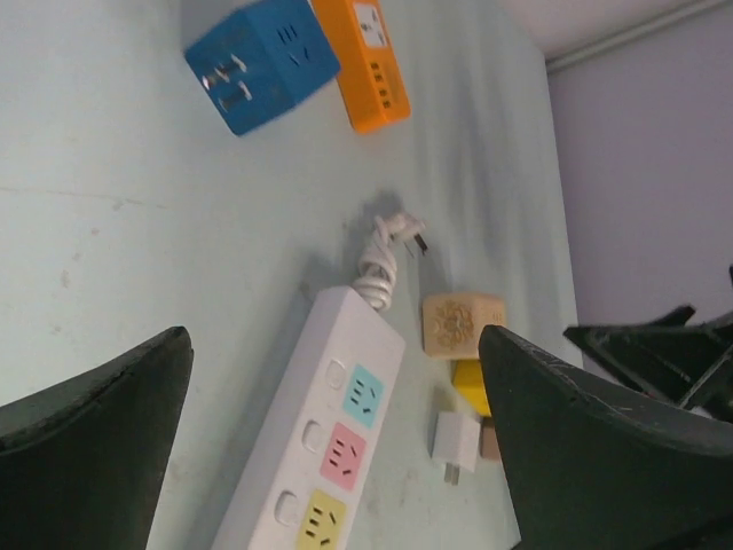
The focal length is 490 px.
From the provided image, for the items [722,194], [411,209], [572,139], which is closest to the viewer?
[411,209]

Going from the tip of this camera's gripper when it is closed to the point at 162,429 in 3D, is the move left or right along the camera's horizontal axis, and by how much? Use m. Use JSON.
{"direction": "left", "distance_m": 0.041}

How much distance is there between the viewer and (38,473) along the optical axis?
2.77 inches

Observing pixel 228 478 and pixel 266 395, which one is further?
pixel 266 395

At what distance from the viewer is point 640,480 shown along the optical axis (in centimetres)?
7.2

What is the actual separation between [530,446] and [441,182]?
434mm

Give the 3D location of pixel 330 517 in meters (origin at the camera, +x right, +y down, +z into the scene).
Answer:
(-0.022, 0.147, 0.296)

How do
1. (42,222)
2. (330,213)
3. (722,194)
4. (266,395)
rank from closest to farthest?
1. (42,222)
2. (266,395)
3. (330,213)
4. (722,194)

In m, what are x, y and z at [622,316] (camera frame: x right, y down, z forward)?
(0.416, 0.068, 0.819)

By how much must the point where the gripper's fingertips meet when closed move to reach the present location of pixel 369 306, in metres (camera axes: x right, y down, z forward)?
(0.011, 0.004, 0.202)

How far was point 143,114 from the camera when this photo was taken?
0.267 metres

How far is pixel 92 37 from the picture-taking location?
250 millimetres

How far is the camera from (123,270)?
0.246m

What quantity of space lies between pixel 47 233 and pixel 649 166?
85.0cm

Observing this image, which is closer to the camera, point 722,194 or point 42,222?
point 42,222

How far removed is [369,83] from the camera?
1.281ft

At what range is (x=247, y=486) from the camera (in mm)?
270

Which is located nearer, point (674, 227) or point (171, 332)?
point (171, 332)

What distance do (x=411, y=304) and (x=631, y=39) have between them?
0.679 metres

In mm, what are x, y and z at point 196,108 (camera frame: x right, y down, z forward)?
(-104, -102, 294)

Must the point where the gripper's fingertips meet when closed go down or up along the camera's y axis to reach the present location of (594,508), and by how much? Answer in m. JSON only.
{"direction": "down", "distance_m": 0.021}

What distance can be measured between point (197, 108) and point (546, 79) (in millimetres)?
738

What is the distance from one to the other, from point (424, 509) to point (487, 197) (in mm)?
359

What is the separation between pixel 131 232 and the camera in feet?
0.829

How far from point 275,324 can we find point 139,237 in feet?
0.339

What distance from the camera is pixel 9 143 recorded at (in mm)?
213

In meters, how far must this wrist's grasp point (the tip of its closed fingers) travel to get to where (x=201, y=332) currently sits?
0.154
